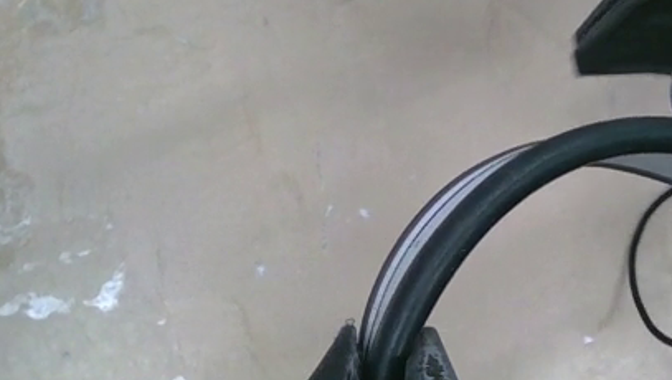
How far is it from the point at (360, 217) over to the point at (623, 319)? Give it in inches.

about 7.3 inches

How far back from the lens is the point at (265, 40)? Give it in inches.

about 18.3 inches

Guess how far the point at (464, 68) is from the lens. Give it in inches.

about 18.4 inches

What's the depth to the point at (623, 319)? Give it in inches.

about 17.4 inches

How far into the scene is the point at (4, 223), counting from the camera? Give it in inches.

about 17.2 inches

